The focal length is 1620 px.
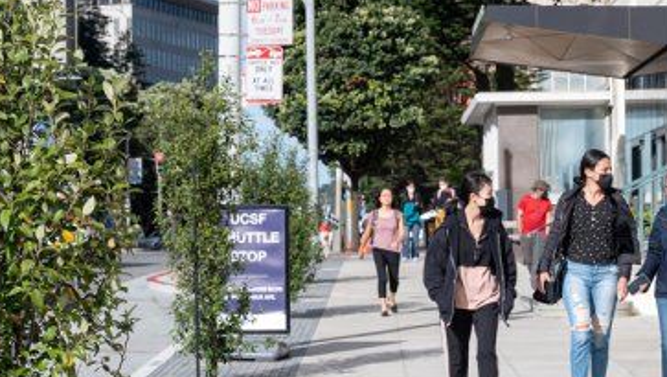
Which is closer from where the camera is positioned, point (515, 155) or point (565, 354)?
point (565, 354)

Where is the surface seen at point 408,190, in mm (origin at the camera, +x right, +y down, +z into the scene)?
(1817, 46, 39177)

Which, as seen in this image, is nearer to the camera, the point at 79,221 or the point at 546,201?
the point at 79,221

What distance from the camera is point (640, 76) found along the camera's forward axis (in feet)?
123

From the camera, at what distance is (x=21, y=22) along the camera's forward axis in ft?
19.1

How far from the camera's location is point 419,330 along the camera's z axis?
19780mm

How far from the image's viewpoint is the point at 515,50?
33.5 metres

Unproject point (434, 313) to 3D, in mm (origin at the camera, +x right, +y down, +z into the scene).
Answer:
(1414, 1749, 22682)

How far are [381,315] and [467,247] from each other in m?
11.6

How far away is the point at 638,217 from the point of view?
23.0 meters

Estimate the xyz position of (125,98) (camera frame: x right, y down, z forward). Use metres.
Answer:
(-0.78, -0.34, 6.07)

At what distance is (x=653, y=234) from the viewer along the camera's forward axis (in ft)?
38.5

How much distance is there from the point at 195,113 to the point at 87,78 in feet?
24.7

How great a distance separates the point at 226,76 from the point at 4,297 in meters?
10.4

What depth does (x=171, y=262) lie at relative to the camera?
1377 cm

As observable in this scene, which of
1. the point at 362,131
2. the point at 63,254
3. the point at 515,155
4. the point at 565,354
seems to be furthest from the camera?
the point at 362,131

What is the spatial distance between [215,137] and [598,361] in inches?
153

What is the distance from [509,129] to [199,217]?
1340 inches

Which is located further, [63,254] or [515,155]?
[515,155]

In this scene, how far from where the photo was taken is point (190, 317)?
1349cm

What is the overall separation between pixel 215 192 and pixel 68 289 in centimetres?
792

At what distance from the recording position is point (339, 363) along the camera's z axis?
51.3 ft

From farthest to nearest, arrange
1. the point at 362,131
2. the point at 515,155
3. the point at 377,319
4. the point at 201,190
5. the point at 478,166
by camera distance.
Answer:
the point at 478,166 > the point at 362,131 > the point at 515,155 > the point at 377,319 > the point at 201,190
